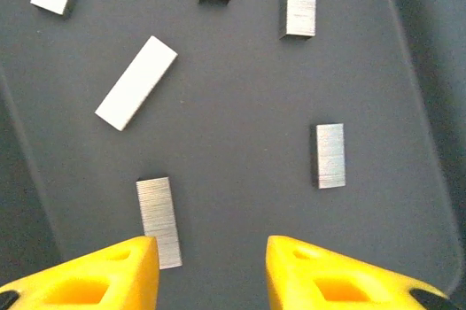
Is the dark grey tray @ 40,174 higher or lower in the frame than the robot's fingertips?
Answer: The dark grey tray @ 40,174 is higher in the frame.
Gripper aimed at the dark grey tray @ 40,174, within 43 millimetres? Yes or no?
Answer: no
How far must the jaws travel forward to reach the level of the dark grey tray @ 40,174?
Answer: About 4.5 centimetres along the axis.
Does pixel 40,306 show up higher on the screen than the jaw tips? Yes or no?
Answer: No.
